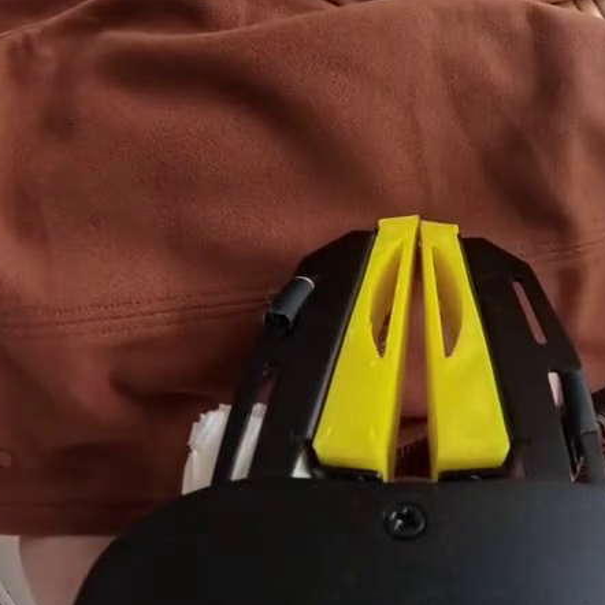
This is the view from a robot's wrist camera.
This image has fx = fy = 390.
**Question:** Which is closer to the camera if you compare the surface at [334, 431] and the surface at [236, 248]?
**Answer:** The surface at [334, 431] is in front.

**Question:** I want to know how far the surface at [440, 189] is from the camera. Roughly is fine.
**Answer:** 17cm, roughly.

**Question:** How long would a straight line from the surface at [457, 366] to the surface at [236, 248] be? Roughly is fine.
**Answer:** Somewhere around 12cm.

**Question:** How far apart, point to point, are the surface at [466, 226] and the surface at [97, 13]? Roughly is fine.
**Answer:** Best guess: 23cm.

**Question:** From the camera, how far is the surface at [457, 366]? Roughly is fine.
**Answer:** I'd say 8cm.

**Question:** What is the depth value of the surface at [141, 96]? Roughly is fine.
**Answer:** Approximately 17cm.

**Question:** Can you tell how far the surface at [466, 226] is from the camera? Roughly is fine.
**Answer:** Its depth is about 17cm.

